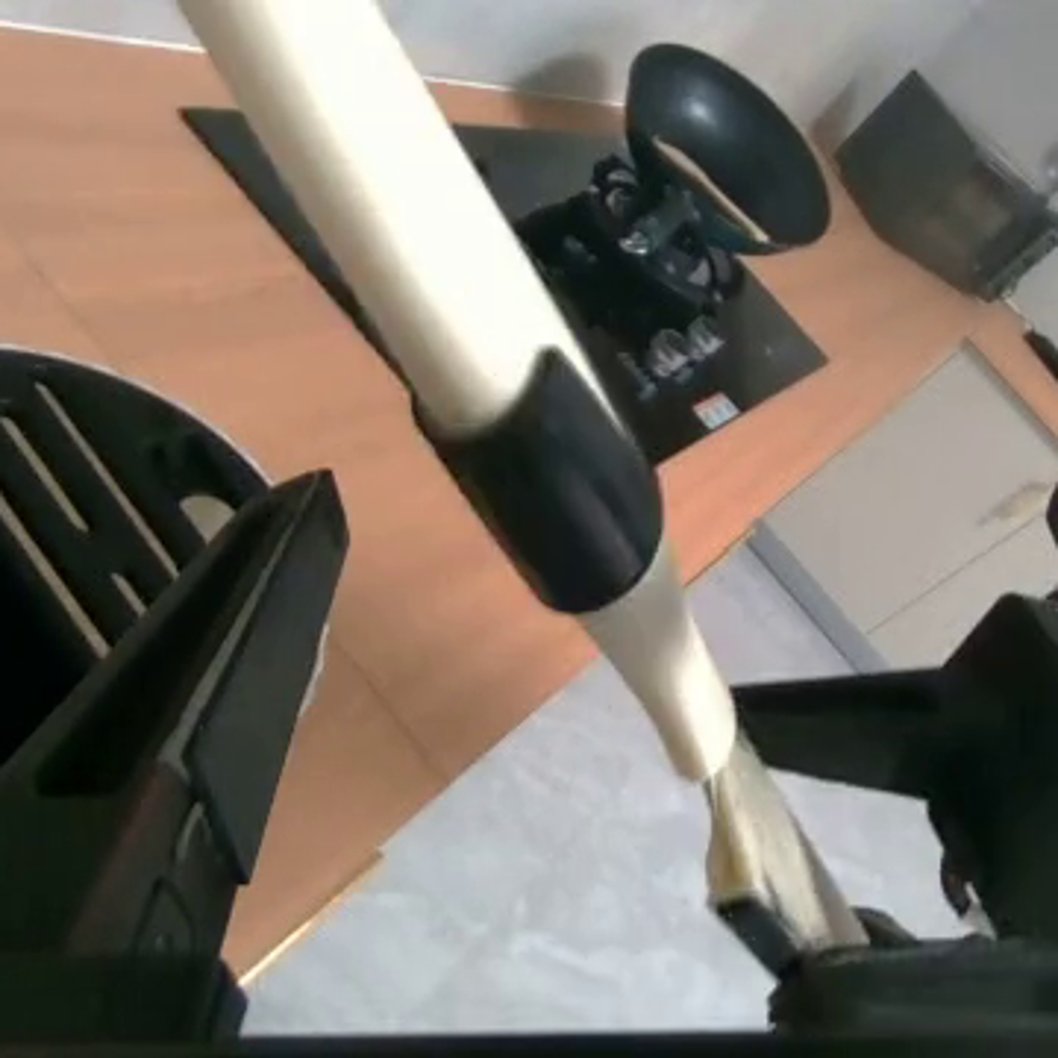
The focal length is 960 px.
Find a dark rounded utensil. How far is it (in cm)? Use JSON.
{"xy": [715, 136], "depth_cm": 112.2}
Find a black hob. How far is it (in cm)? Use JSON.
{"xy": [689, 357], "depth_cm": 93.1}
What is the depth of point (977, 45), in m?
1.924
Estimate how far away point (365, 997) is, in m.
1.211
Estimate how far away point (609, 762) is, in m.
1.742
